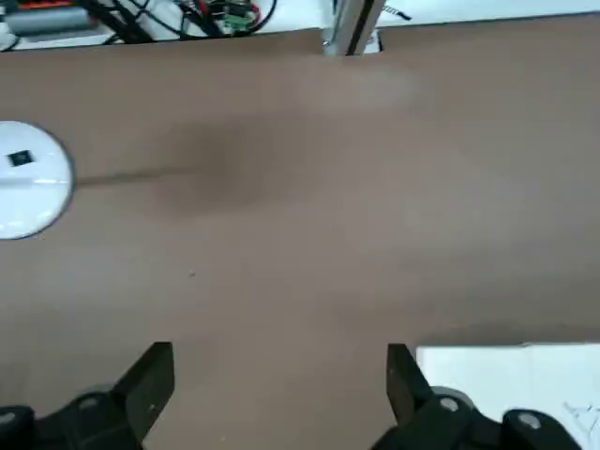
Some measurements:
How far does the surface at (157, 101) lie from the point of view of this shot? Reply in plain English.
The estimated depth of the surface at (157, 101) from the camera is 45.2 cm.
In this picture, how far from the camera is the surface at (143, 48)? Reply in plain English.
The distance from the camera to the surface at (143, 48) is 45.5 cm.
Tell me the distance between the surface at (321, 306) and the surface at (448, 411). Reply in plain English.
The surface at (448, 411) lies at a distance from the surface at (321, 306) of about 35.7 cm.
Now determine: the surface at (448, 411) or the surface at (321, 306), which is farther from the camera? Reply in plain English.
When the surface at (448, 411) and the surface at (321, 306) are compared by camera distance, the farther is the surface at (321, 306).
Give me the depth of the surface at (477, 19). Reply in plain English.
The surface at (477, 19) sits 48.4 cm from the camera.
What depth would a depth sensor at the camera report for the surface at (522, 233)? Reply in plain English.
Looking through the camera, the surface at (522, 233) is about 46.9 cm away.
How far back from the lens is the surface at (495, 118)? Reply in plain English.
The surface at (495, 118) has a depth from the camera of 47.7 cm.
